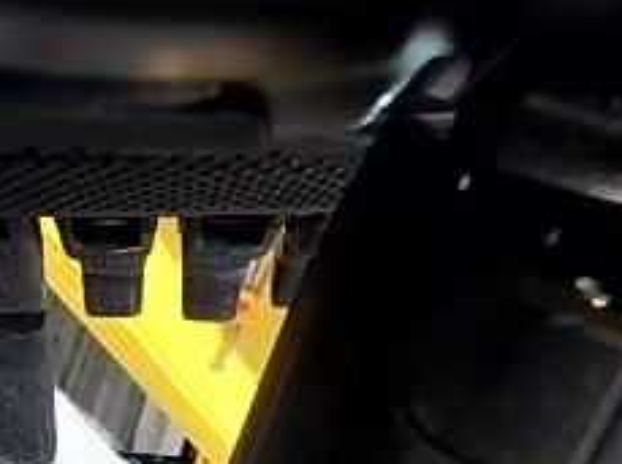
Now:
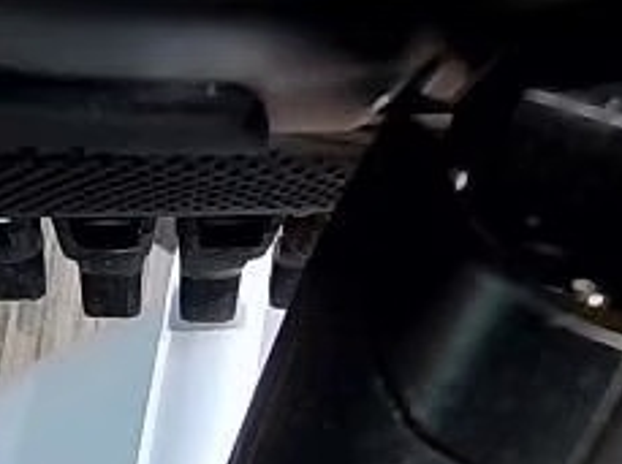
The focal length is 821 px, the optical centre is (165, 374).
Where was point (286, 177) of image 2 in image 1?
on the gripper
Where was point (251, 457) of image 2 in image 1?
on the gripper
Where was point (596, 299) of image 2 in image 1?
on the gripper
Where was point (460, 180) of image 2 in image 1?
on the gripper
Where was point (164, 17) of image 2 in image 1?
on the gripper
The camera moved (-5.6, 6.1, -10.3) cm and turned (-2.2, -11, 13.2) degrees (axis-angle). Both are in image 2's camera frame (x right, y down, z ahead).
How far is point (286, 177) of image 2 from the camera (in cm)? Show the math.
Same point in image 1: it moves with the camera, so can't triangulate
Depth by eye: about 8.5 cm
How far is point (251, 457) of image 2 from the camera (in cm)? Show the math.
Same point in image 1: it moves with the camera, so can't triangulate
Depth by eye: about 6.5 cm
